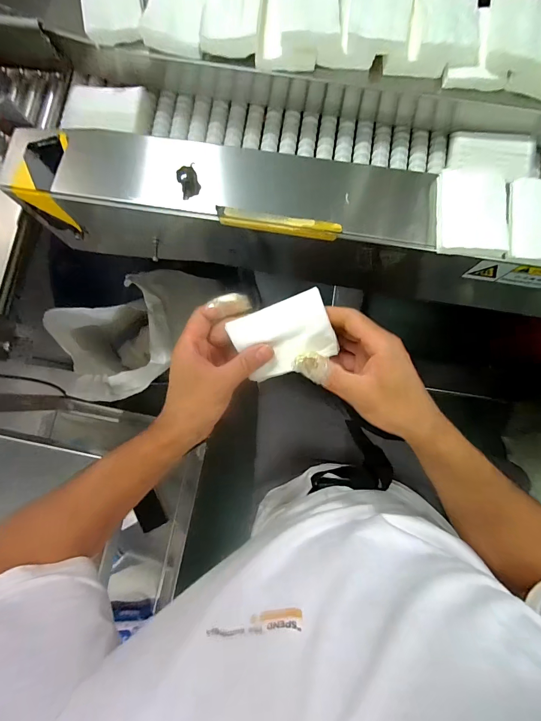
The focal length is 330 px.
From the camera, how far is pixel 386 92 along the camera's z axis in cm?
48.7

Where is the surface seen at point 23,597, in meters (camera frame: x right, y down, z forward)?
(-0.193, 0.186, 0.260)

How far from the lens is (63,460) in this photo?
0.447m

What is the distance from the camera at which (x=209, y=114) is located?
19.35 inches

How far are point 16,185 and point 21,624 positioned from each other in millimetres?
449

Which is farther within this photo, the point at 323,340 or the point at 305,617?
the point at 323,340

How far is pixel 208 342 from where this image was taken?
0.358 metres

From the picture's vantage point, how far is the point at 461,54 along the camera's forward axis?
39.0 centimetres

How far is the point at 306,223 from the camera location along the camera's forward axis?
391 mm

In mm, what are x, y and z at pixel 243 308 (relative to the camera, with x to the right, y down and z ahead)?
(-29, -57, 362)

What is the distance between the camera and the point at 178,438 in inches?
12.97

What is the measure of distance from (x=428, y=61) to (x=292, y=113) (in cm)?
18.2

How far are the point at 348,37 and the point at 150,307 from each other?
1.753 ft

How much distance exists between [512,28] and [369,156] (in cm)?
19.2

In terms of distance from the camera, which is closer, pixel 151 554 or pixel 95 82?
pixel 95 82

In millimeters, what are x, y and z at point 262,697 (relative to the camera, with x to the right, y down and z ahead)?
(-4, 174, 172)

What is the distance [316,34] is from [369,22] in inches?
2.61

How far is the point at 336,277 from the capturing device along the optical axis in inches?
36.06

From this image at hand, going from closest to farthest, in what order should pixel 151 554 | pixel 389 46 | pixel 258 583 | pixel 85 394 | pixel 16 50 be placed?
pixel 258 583, pixel 389 46, pixel 16 50, pixel 85 394, pixel 151 554

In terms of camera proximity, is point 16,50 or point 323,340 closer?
point 323,340

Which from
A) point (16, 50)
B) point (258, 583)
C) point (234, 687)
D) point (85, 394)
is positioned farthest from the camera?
point (85, 394)

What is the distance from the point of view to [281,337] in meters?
0.336

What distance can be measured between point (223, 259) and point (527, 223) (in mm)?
638
